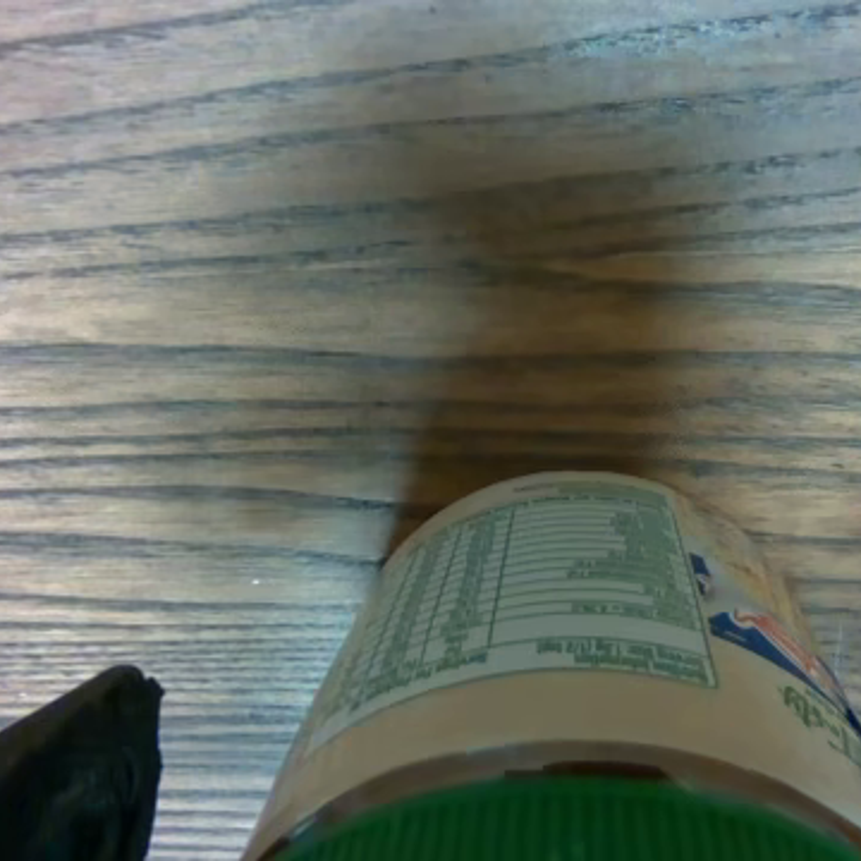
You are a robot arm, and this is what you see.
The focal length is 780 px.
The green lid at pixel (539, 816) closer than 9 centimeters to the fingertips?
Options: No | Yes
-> Yes
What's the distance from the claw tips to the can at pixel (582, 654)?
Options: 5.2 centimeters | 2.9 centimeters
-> 2.9 centimeters
